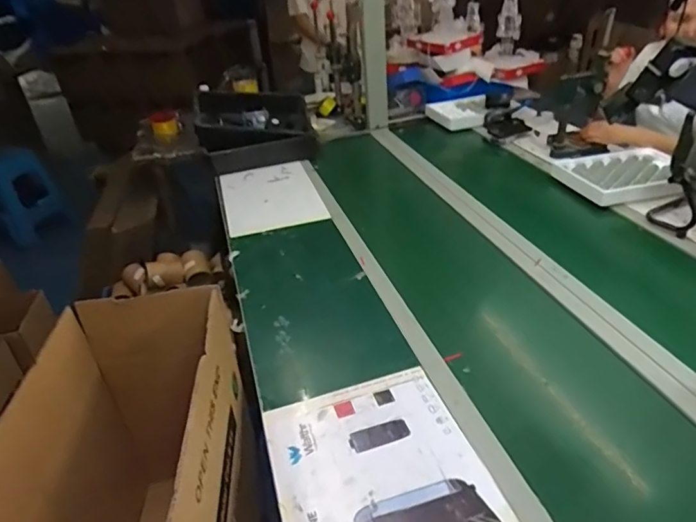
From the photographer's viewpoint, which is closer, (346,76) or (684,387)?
(684,387)

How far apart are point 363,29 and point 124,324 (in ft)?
4.775

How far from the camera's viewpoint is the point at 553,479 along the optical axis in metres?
1.089

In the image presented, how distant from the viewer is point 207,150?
171.3cm

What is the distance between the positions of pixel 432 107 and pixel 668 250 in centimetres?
107.7

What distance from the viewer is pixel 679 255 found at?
1.212 metres

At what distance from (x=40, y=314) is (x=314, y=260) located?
0.973 metres

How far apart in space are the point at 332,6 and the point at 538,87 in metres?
0.923

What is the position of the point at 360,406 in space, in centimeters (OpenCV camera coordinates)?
(2.2, 24.7, 85.0)

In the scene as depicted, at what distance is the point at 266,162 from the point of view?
178.0 cm

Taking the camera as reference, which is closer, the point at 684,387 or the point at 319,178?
the point at 684,387

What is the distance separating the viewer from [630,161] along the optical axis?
4.941 feet

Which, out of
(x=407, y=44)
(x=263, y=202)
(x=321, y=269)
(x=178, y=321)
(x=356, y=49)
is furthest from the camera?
(x=407, y=44)

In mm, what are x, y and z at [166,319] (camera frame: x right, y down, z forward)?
(-293, 94, 807)

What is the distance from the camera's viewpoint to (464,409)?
2.708 feet

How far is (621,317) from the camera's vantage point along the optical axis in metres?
1.005

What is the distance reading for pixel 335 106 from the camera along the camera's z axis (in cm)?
217.1

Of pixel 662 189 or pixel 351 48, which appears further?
pixel 351 48

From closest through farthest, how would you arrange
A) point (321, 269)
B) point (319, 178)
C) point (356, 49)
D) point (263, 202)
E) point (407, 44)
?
point (321, 269) → point (263, 202) → point (319, 178) → point (356, 49) → point (407, 44)

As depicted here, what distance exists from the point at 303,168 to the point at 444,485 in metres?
1.205

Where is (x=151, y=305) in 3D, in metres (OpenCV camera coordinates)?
(-0.311, 0.071, 0.791)

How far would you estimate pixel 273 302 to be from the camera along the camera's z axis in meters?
1.102

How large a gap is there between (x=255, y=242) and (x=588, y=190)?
2.903ft
